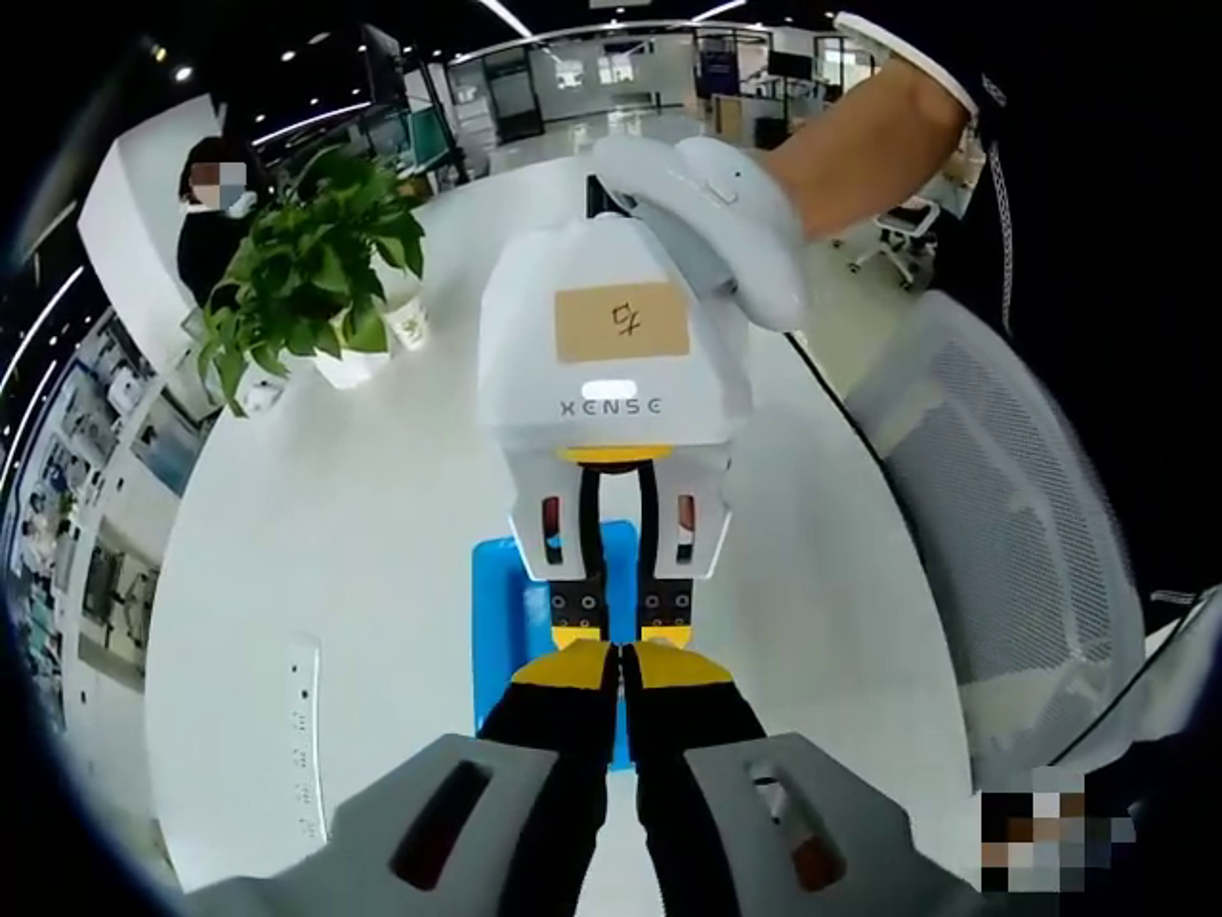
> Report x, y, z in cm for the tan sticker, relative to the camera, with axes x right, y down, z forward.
0.3, -2.6, 7.3
